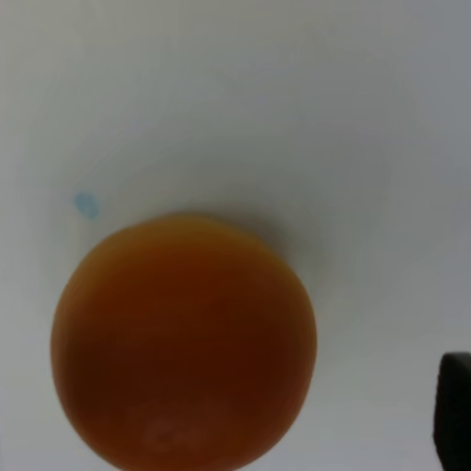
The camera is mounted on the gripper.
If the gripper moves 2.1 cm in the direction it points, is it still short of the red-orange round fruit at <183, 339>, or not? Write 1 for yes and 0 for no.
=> 0
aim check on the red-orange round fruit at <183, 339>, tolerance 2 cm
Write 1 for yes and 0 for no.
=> 1
